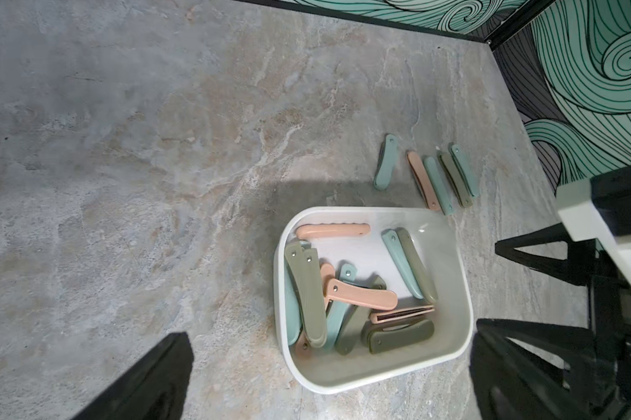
To line the hand up with the white rounded plastic storage box @ (331, 373), how far left or right, and how far up or down?

Shift it 0.004 metres to the right and 0.209 metres down.

Robot, how far forward along the approach axis is the white rounded plastic storage box @ (331, 373) from your fingertips?

It's 0.116 metres.

